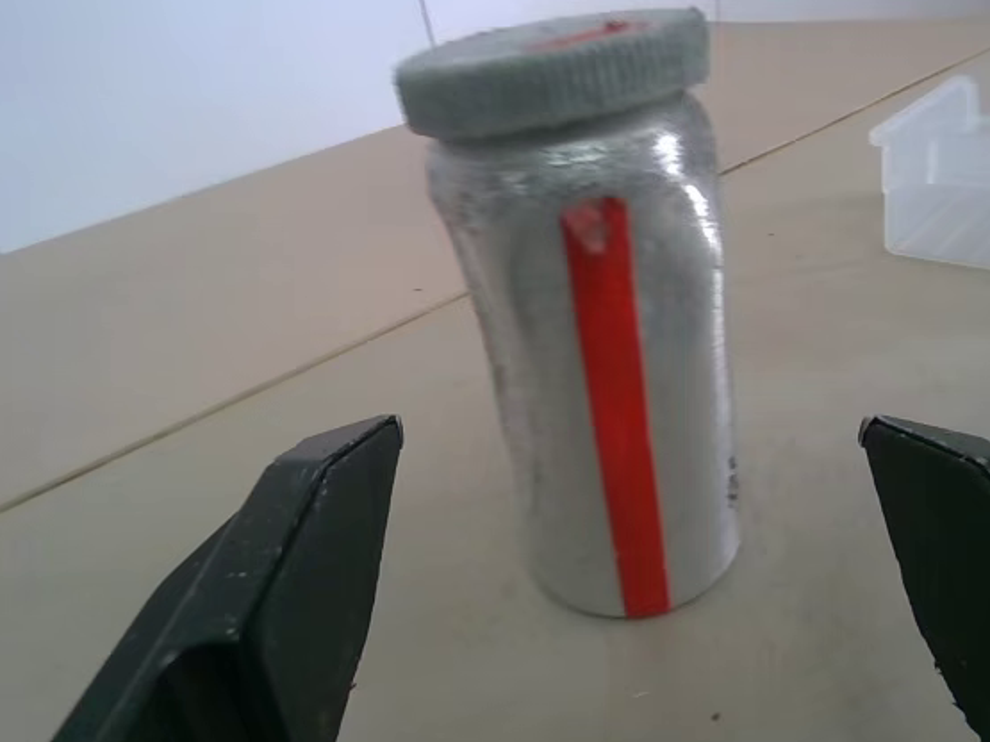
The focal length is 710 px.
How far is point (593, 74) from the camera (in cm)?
9.9
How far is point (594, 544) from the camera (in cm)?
14.3
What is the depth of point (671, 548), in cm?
14.4
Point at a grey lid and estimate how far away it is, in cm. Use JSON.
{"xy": [552, 74], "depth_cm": 9.8}
